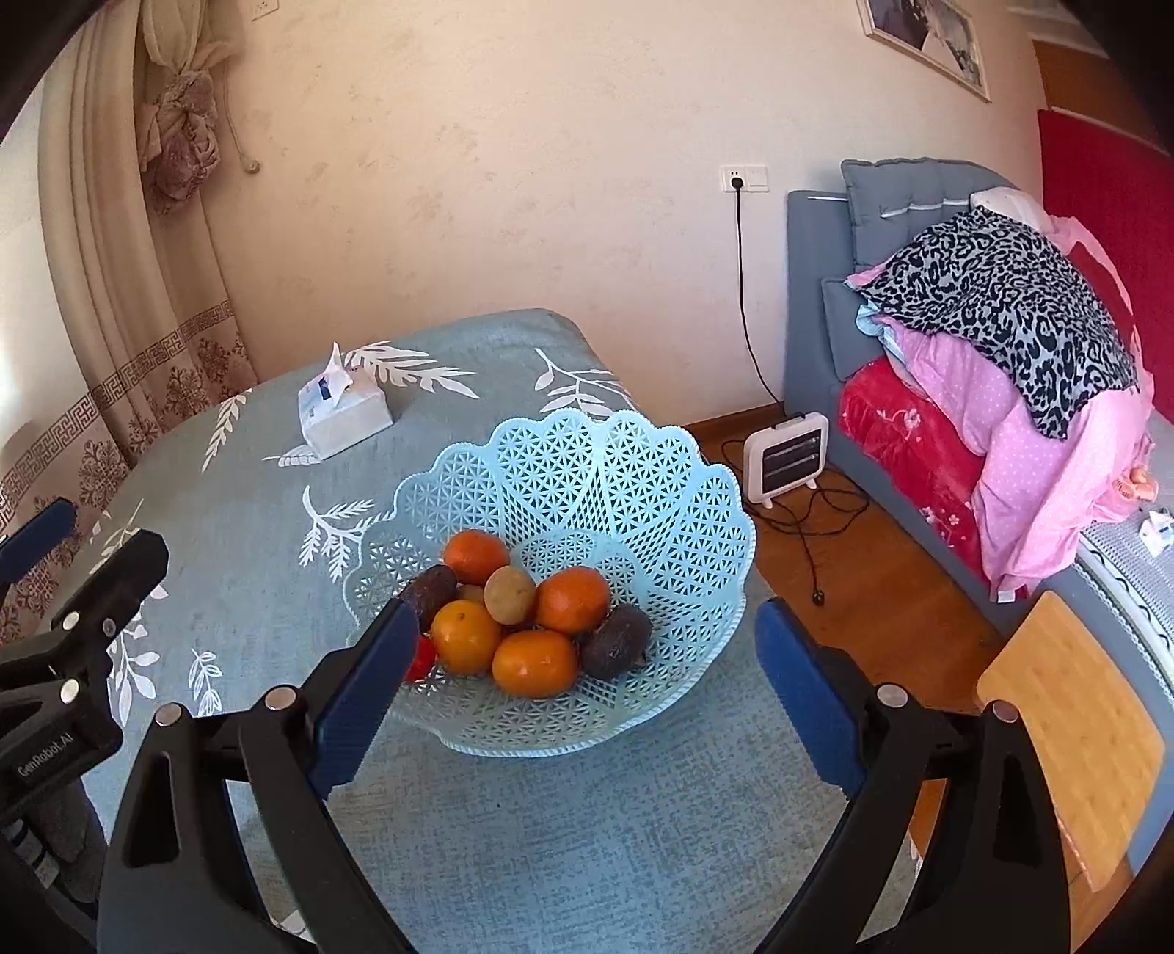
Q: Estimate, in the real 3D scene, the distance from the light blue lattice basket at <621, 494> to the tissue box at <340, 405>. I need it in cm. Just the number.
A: 30.5
